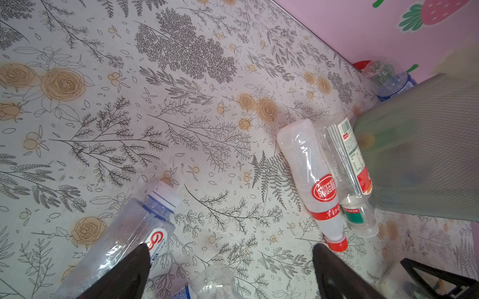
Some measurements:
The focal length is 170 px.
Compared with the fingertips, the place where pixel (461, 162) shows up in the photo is higher.
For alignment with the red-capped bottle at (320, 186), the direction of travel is right.
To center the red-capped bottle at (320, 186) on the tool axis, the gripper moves 0.130 m to the right and 0.057 m down.
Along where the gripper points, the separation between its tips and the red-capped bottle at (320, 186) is 0.136 m.
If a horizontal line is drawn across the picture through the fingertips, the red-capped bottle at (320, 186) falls above it.
